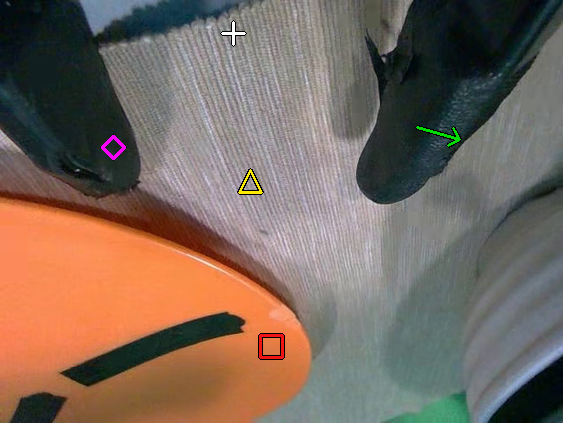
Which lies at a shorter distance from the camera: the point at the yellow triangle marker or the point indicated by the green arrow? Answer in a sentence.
Of the point at the yellow triangle marker and the point indicated by the green arrow, nearest the camera position is the point indicated by the green arrow.
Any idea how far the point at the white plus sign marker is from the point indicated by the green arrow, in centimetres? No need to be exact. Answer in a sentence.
The segment joining the point at the white plus sign marker and the point indicated by the green arrow has a length of 6 centimeters.
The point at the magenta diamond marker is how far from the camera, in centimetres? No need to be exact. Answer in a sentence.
The distance from the camera to the point at the magenta diamond marker is 8 centimeters.
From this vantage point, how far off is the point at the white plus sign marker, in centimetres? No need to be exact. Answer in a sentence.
The estimated depth of the point at the white plus sign marker from the camera is 9 centimeters.
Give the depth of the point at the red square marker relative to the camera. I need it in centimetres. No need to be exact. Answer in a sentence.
The point at the red square marker sits 16 centimeters from the camera.
